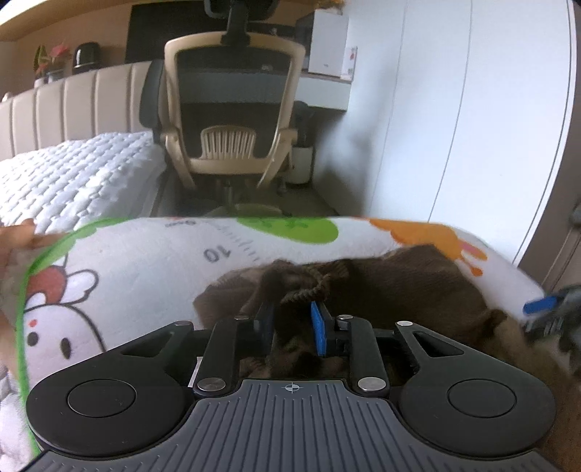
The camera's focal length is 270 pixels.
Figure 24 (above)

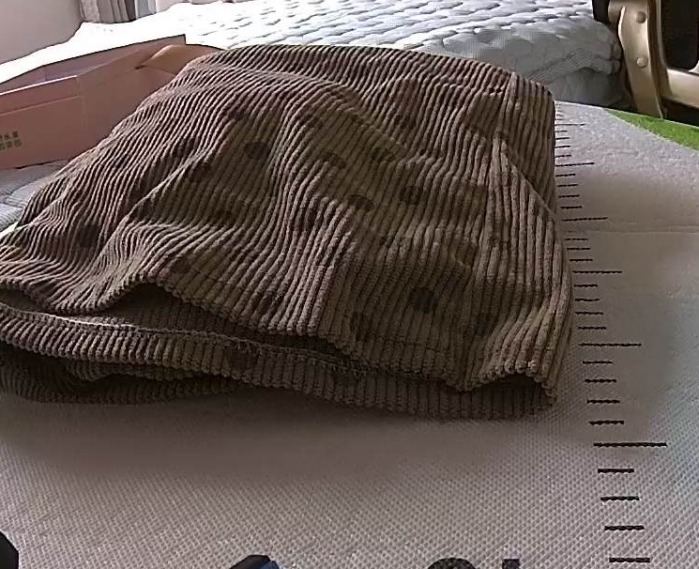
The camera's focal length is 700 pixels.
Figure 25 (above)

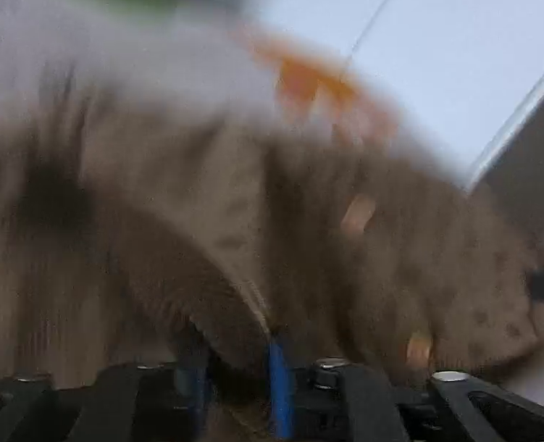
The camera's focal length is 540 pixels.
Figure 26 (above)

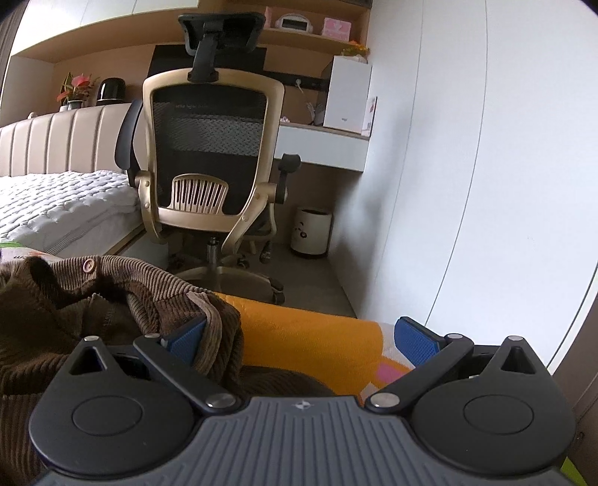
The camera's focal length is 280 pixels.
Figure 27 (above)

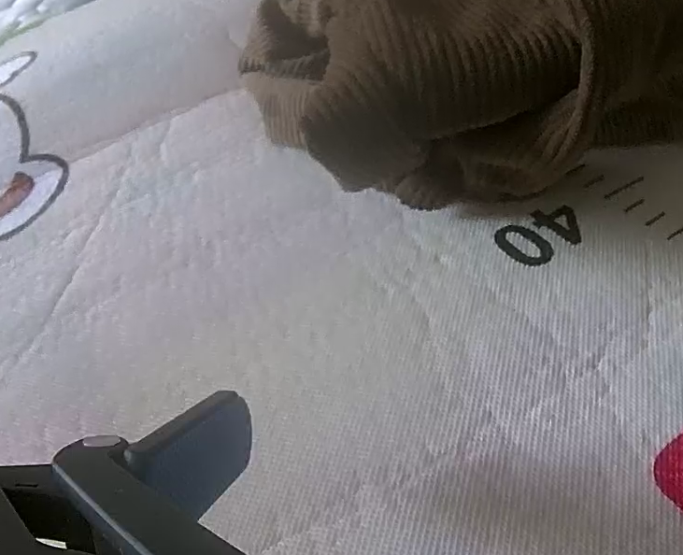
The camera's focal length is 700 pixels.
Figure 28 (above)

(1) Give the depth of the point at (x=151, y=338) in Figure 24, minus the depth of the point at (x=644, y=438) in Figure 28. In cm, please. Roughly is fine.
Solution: -8 centimetres.
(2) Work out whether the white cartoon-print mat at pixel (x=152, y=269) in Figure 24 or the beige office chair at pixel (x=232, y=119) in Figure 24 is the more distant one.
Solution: The beige office chair.
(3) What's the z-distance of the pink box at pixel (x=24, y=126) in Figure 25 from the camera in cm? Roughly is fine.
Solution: Approx. 57 centimetres.
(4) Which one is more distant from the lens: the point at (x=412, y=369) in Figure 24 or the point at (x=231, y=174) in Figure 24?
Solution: The point at (x=231, y=174) in Figure 24.
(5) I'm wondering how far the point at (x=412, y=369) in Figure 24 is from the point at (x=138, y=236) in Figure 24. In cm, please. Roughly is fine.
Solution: Approx. 33 centimetres.
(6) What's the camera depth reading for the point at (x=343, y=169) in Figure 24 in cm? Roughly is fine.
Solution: Approx. 149 centimetres.
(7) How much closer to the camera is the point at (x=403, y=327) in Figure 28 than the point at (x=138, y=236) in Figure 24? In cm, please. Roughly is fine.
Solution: 11 centimetres.
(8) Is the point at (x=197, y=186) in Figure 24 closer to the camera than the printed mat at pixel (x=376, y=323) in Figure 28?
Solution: No.
